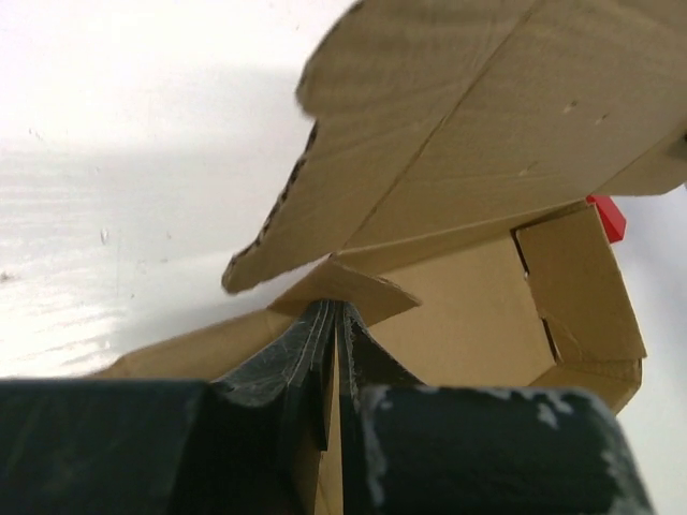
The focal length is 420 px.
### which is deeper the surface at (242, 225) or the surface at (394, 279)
the surface at (394, 279)

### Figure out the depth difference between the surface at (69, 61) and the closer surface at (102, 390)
11.3 cm

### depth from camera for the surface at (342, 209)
10.8 cm

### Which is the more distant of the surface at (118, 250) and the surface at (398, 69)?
the surface at (118, 250)

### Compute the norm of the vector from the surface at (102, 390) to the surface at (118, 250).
12.1 cm

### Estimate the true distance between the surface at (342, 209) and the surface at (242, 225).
7.1 cm

